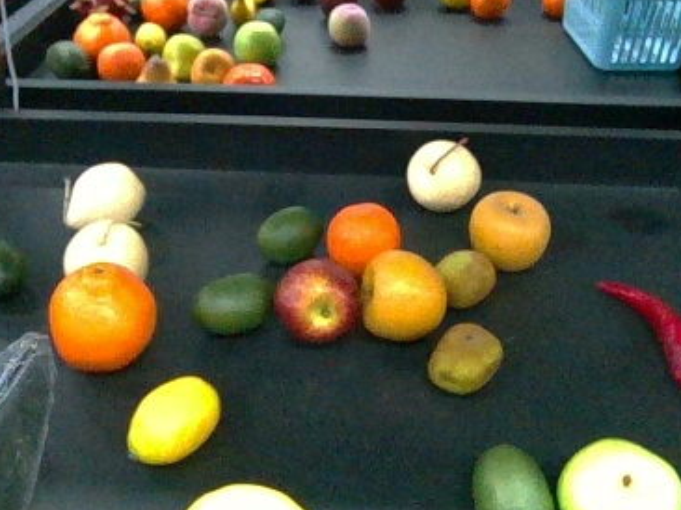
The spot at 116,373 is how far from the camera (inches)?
around 27 inches

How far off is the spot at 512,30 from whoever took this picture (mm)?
around 1504 millimeters

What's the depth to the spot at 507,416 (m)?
around 0.65 meters

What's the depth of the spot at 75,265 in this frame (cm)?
around 73 centimeters

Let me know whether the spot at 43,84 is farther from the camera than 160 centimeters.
no

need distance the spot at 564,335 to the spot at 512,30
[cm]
around 95 centimeters

